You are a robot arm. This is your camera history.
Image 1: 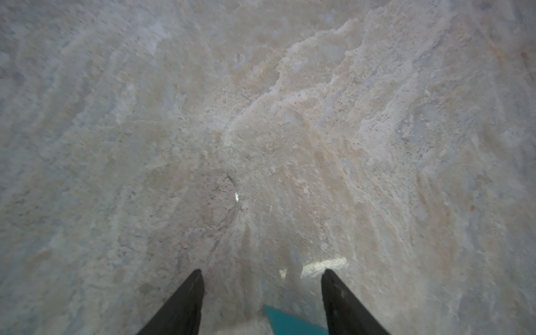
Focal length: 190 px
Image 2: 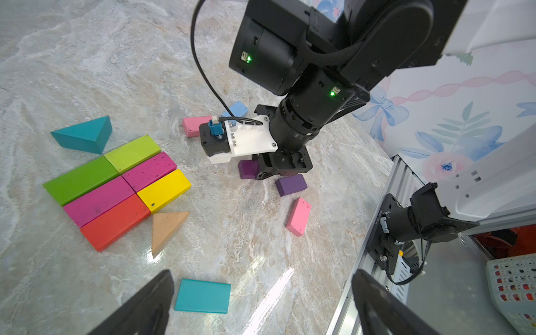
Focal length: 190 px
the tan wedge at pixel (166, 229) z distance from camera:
22.1 cm
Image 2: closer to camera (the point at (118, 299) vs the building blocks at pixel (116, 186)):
the point at (118, 299)
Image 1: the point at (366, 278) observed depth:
12.1 cm
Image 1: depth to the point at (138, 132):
10.1 cm
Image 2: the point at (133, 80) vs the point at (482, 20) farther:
the point at (133, 80)
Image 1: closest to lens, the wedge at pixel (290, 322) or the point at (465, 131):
the wedge at pixel (290, 322)
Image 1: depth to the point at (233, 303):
10.1 cm
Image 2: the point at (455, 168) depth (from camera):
55.4 cm
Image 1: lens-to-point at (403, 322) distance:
12.3 cm
